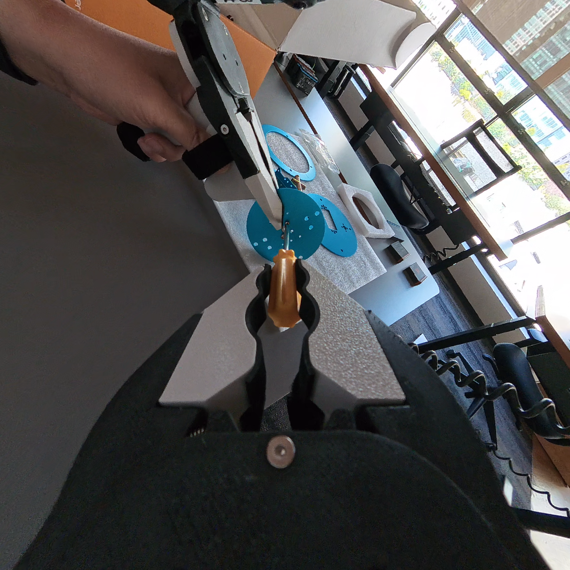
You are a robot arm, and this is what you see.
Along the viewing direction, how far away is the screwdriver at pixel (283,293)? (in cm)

~12.1 cm

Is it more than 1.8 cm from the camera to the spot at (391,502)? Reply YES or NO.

YES

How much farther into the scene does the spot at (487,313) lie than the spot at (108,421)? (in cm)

~266.1 cm

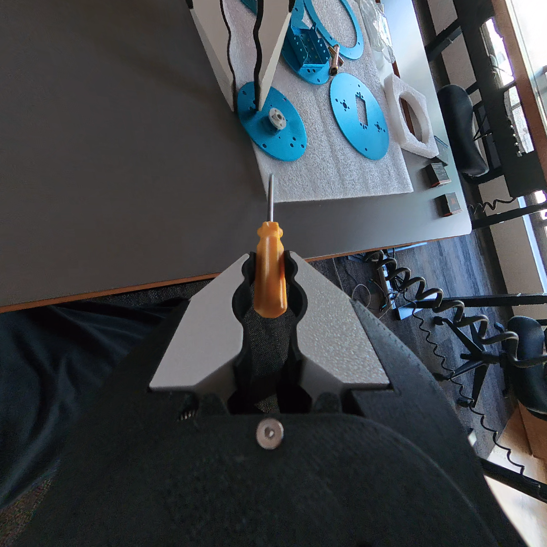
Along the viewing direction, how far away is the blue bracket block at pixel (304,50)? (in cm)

~24.6 cm

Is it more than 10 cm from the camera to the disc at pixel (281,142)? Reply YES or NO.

YES

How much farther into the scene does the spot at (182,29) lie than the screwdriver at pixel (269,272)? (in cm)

~6.5 cm

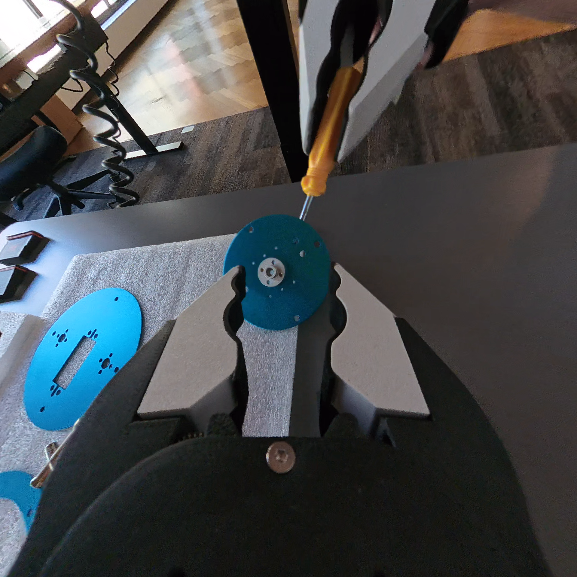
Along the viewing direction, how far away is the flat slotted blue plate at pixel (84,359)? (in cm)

~20.8 cm

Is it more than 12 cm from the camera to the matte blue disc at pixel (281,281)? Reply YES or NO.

YES

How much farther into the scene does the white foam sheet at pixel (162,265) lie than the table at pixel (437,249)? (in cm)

~6.9 cm

